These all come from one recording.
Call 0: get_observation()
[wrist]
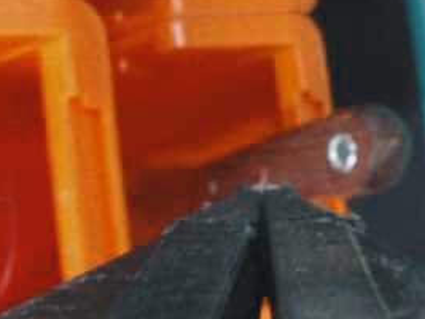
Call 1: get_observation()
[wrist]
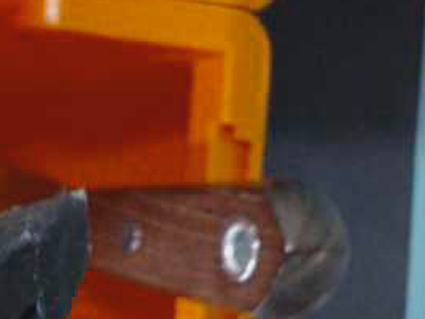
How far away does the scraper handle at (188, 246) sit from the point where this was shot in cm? 20.1 cm.
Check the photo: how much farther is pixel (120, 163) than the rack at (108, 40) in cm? 6.3 cm.
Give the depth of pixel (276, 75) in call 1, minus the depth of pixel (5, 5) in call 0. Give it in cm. 16.4 cm.
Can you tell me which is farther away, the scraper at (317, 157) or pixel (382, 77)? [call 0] Pixel (382, 77).
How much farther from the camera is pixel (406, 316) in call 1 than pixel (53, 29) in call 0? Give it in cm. 10.7 cm.
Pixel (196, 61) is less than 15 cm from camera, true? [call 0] No.
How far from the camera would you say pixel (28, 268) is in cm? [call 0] 28.7 cm.
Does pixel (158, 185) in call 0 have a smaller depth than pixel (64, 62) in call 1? No.
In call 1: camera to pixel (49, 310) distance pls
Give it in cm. 14.0 cm.
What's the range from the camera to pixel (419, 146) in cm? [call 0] 48.9 cm.
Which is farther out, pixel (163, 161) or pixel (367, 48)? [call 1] Pixel (367, 48).
